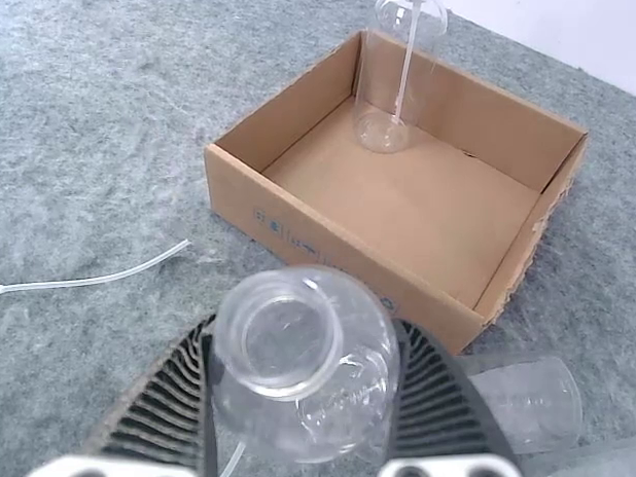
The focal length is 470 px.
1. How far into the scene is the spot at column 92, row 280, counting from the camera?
24.4 cm
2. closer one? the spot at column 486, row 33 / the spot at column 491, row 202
the spot at column 491, row 202
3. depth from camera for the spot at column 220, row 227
26.7 cm
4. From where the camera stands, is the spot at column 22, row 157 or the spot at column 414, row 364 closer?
the spot at column 414, row 364
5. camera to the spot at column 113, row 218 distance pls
26.6 cm
